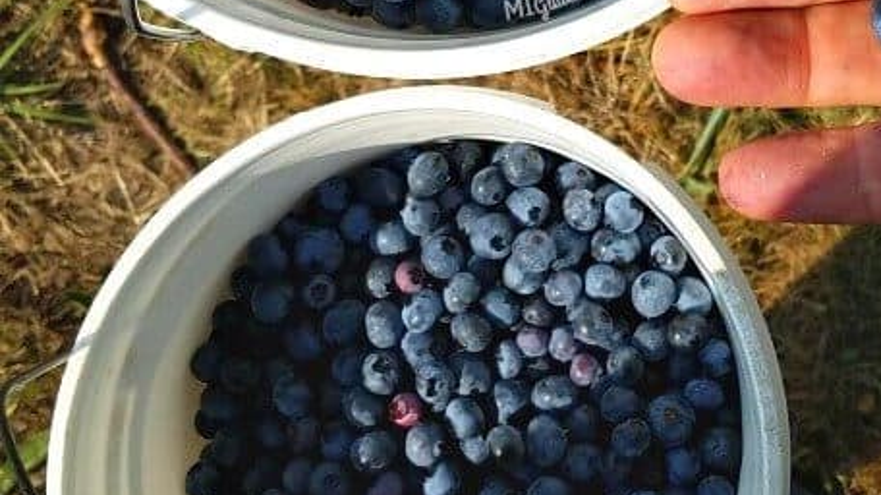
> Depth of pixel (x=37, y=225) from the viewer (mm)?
Approximately 732 mm.
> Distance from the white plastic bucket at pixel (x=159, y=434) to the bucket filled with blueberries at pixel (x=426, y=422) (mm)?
Approximately 77 mm.
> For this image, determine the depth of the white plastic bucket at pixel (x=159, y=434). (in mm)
Approximately 601 mm.
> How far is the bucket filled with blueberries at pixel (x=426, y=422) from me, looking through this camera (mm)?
Approximately 618 mm.
